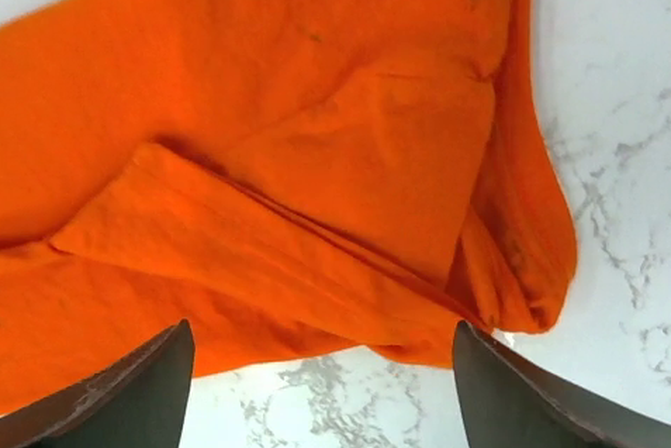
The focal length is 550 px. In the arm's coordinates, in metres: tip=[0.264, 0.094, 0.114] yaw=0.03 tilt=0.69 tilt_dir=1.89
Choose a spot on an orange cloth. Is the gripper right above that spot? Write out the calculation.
Orange cloth: at (266, 140)
Going straight down, the gripper lands at: (366, 273)
Offset right in the image ≈ -0.044 m
Offset up in the image ≈ 0.053 m
Image right, in the arm's axes = (cos(yaw), sin(yaw)) = (cos(0.03), sin(0.03)) = (1.000, 0.030)
Image up, in the arm's axes = (-sin(yaw), cos(yaw)) = (-0.030, 1.000)
Move = offset right × image right + offset up × image up = -0.044 × (1.000, 0.030) + 0.053 × (-0.030, 1.000) = (-0.046, 0.052) m
Target = tip + move = (0.264, 0.094) + (-0.046, 0.052) = (0.218, 0.146) m
Length of the move = √((-0.046)² + 0.052²) = 0.069 m
Lined up (within 0.02 m)? 0.069 ≥ 0.02, so no
